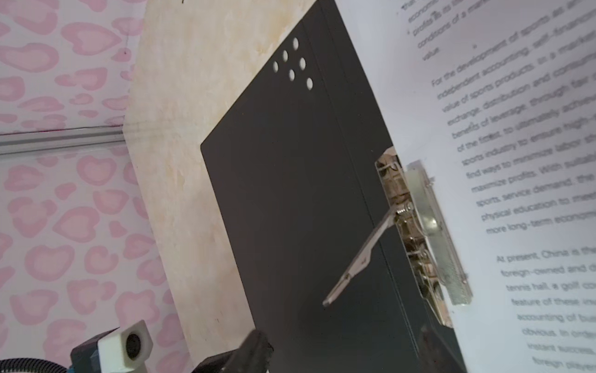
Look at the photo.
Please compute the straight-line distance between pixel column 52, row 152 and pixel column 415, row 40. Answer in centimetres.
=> ~83.2 centimetres
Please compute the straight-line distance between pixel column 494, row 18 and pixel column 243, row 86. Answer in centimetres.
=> ~22.2 centimetres
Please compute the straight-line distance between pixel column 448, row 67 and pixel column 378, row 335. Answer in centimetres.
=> ~17.0 centimetres
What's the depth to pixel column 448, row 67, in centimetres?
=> ~13.6 centimetres
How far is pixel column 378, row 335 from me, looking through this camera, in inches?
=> ~8.5 inches
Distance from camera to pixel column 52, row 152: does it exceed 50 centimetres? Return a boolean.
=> true
